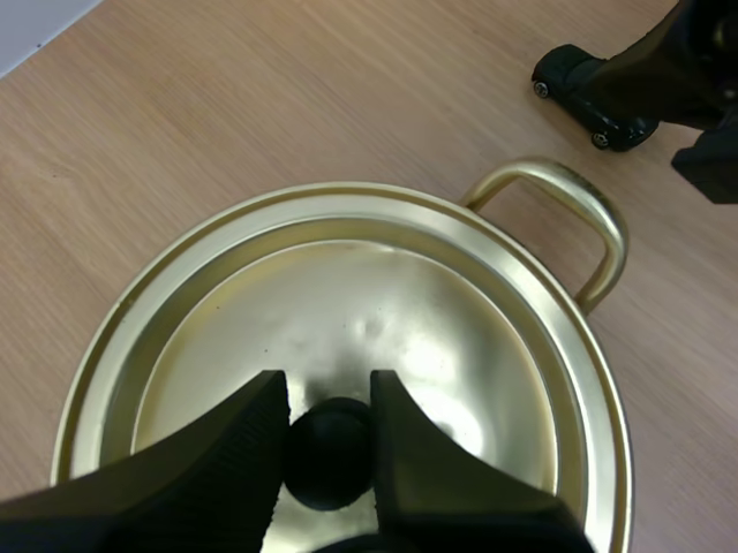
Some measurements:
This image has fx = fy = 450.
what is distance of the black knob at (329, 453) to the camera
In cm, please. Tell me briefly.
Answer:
Close to 11.6 centimeters.
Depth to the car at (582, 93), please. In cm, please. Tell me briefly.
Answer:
Around 22.3 centimeters.
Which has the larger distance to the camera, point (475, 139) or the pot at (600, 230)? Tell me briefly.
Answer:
Point (475, 139) sits farther back.
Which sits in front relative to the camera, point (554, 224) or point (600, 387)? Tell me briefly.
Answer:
Point (600, 387) sits closer.
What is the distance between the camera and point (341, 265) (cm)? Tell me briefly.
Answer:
That's 15.9 centimeters.
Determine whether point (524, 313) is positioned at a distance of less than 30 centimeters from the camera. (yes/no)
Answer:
yes
